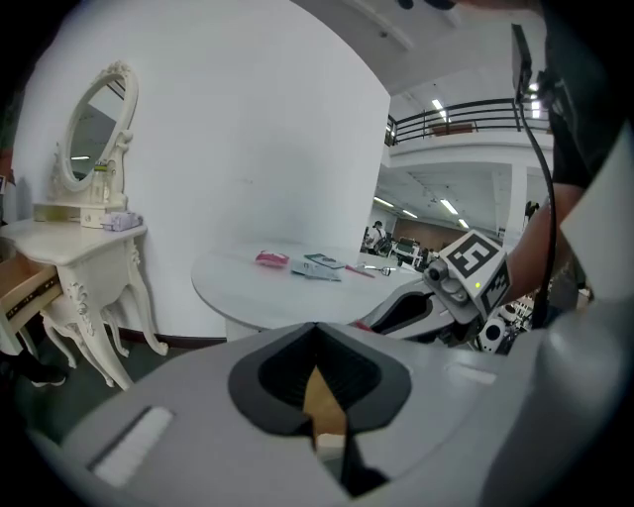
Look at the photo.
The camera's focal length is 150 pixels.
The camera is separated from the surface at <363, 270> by 561 millimeters.
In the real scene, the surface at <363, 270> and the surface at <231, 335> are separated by 517 millimeters, point to point.
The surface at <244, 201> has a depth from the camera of 631 millimeters.
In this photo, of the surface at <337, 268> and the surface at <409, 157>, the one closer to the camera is the surface at <337, 268>.
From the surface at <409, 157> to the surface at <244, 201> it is 3130 millimeters.
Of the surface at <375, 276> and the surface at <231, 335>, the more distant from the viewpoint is the surface at <375, 276>.
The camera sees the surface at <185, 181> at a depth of 491 millimeters.
